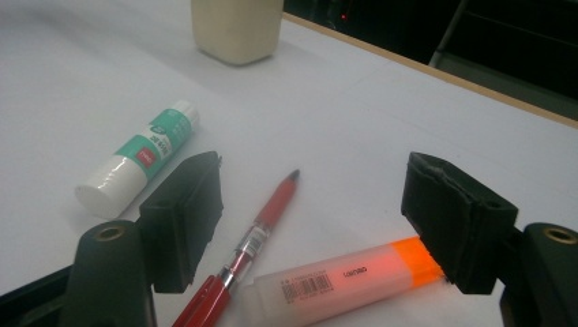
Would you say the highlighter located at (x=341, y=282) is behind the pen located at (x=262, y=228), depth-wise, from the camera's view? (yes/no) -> no
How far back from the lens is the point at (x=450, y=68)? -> 150.4 cm
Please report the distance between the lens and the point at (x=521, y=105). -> 41.3 cm
